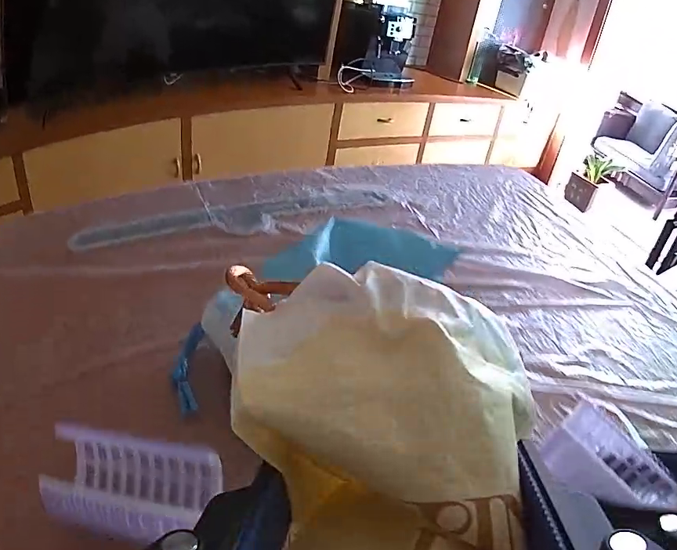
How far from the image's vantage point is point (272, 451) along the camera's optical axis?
3.50 inches

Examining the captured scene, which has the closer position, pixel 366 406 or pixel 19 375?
pixel 366 406

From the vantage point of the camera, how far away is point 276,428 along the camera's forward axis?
8.7cm

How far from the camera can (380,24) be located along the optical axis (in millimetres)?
1622

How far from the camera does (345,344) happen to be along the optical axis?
9.0cm

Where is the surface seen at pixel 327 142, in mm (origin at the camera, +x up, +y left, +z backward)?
(470, 45, -1678)

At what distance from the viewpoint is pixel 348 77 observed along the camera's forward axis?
1711 mm

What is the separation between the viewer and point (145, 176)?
1.39m

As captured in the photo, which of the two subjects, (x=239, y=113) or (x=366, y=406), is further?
(x=239, y=113)

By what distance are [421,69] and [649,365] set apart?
2.18 m

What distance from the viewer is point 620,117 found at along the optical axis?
2.62 m

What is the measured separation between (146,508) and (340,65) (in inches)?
70.66

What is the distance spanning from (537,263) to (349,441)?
30.4 centimetres

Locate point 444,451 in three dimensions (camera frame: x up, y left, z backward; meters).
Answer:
(-0.033, -0.020, -0.085)

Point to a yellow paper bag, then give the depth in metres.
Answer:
[382,454], 0.083 metres

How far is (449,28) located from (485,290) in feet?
7.00

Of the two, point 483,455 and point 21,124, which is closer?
point 483,455

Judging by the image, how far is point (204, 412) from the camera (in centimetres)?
20.4
